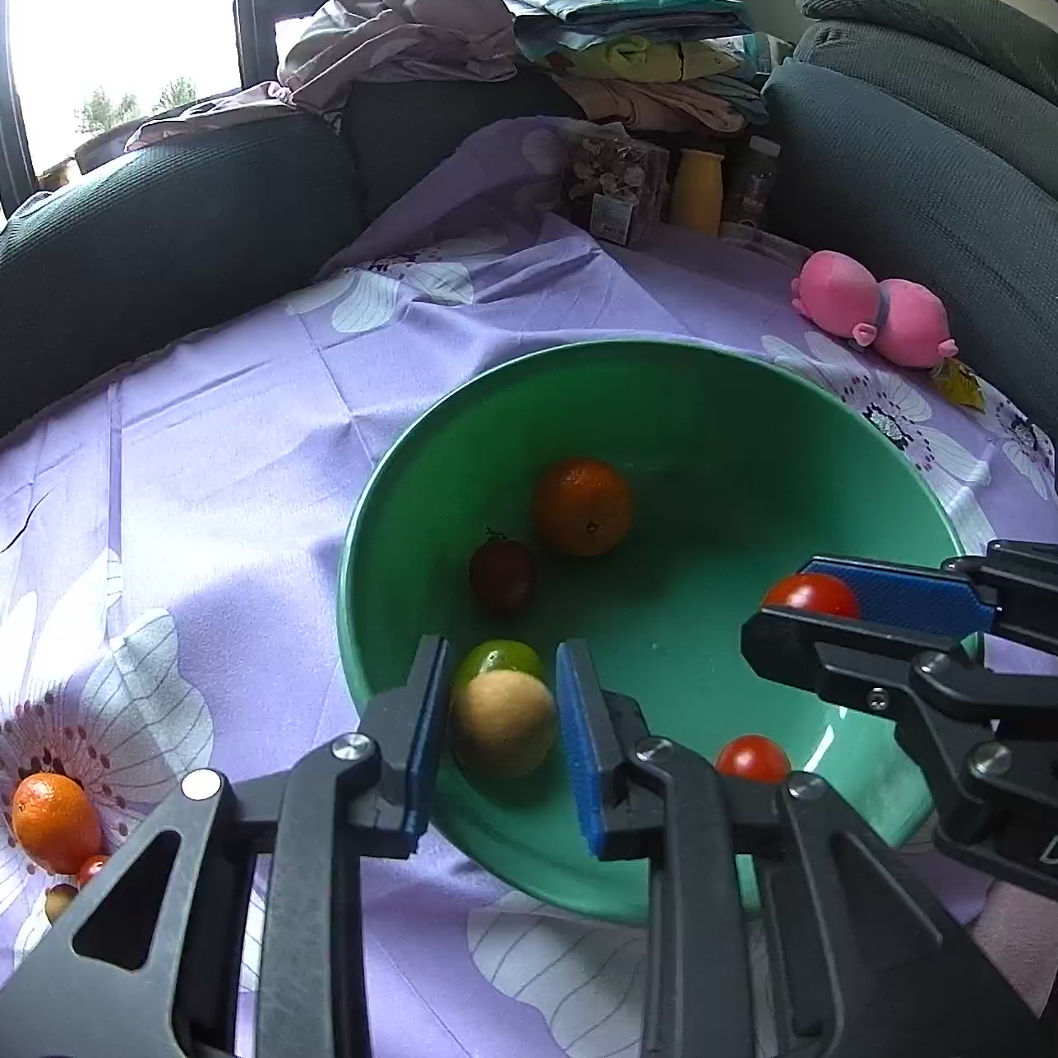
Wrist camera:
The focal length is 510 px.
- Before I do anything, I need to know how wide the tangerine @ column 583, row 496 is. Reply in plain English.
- Width-wise, the tangerine @ column 583, row 496 comes in at 1.6 inches.
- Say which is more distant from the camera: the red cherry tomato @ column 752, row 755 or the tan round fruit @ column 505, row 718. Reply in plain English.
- In this photo, of the red cherry tomato @ column 752, row 755 and the tan round fruit @ column 505, row 718, the more distant one is the red cherry tomato.
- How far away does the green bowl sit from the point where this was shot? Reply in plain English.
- The range from the camera to the green bowl is 8.1 inches.
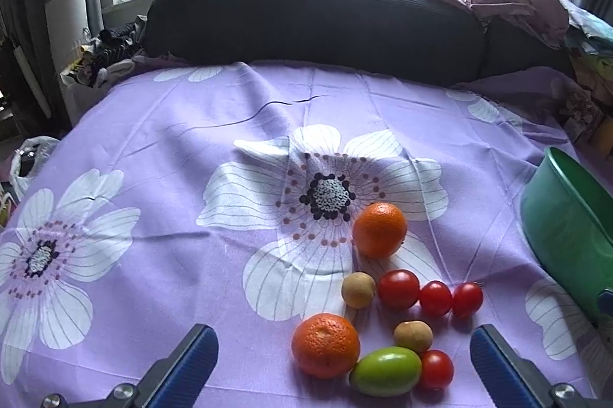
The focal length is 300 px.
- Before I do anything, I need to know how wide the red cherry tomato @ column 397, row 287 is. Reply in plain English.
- Width-wise, the red cherry tomato @ column 397, row 287 comes in at 1.2 inches.
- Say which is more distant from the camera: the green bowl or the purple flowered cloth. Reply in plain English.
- In this photo, of the green bowl and the purple flowered cloth, the more distant one is the purple flowered cloth.
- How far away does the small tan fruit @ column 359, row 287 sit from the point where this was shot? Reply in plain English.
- The range from the camera to the small tan fruit @ column 359, row 287 is 8.4 inches.
